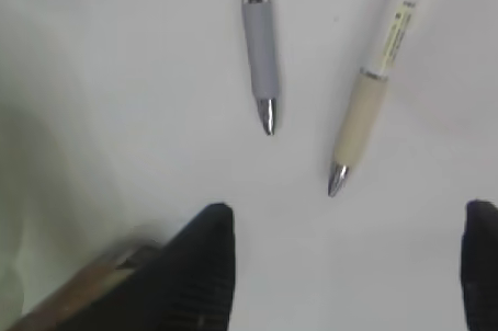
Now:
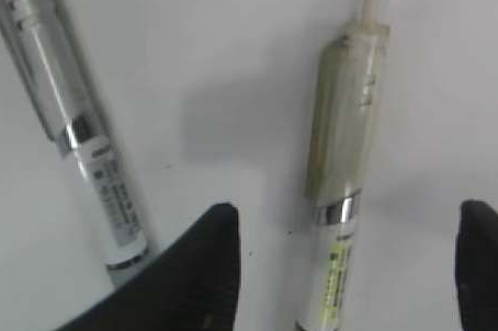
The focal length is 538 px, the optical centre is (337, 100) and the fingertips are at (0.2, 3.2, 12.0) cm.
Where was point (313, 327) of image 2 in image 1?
[373, 68]
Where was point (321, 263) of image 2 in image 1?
[388, 19]
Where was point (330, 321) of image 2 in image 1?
[386, 67]
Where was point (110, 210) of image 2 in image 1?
out of view
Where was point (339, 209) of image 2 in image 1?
out of view
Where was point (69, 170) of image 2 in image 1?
out of view
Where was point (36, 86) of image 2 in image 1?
out of view
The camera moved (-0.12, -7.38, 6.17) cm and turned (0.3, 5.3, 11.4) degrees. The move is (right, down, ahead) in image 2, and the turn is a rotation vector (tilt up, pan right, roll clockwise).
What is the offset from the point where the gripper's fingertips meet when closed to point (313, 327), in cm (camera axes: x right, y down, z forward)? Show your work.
Same point in image 1: (373, 68)
Lens distortion: small
Corrected for the turn = (373, 68) rotated by (-0.3, -5.3, -11.4) degrees = (317, 69)
Shift in y = 69 − 327 = -258 px
Pixels from centre = 69 − 100 = -31 px
Depth = (focal length × move down − pixels from centre × move ahead) / shift = (538 × (-7.38) − (-31) × 6.17) / (-258) = (-3970.44 − (-191.27)) / (-258) = -3779.17 / (-258) = 14.6 cm
Right of the camera = (x − centre x) × depth / focal length = (313 − 337) × 14.6 / 538 = -0.7 cm
Down from the camera = (y − centre y) × depth / focal length = (327 − 100) × 14.6 / 538 = 6.2 cm
Offset = (right, down, depth) − fingertips = (-0.7, 6.2, 14.6) − (0.2, 3.2, 12.0) = (-0.9, 3.0, 2.6) cm
Between the fingers? no
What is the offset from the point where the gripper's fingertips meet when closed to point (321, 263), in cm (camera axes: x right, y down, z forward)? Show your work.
Same point in image 1: (388, 19)
Lens distortion: small
Corrected for the turn = (388, 19) rotated by (-0.3, -5.3, -11.4) degrees = (322, 19)
Shift in y = 19 − 263 = -244 px
Pixels from centre = 19 − 100 = -81 px
Depth = (focal length × move down − pixels from centre × move ahead) / shift = (538 × (-7.38) − (-81) × 6.17) / (-244) = (-3970.44 − (-499.77)) / (-244) = -3470.67 / (-244) = 14.2 cm
Right of the camera = (x − centre x) × depth / focal length = (321 − 337) × 14.2 / 538 = -0.4 cm
Down from the camera = (y − centre y) × depth / focal length = (263 − 100) × 14.2 / 538 = 4.3 cm
Offset = (right, down, depth) − fingertips = (-0.4, 4.3, 14.2) − (0.2, 3.2, 12.0) = (-0.6, 1.1, 2.2) cm
Between the fingers? no
